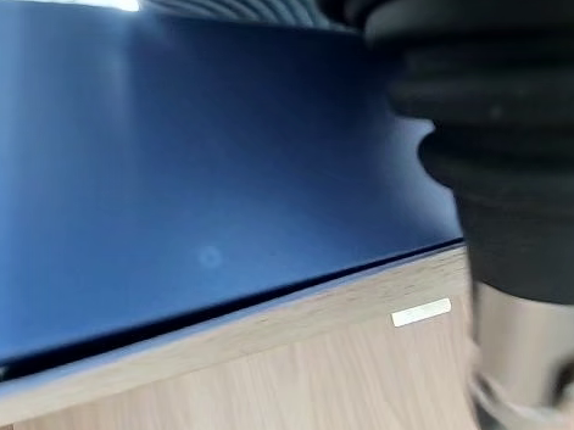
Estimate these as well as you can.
What depth would a depth sensor at the camera report for point (355,100)? It's about 3.5 inches away.
I'd like the distance from the camera to point (92,288). Roughly 2.6 inches from the viewpoint.
What depth does the camera see point (379,95) at? Looks like 3.6 inches.
Tell me whether point (70,277) is closer to the camera than point (372,68). yes
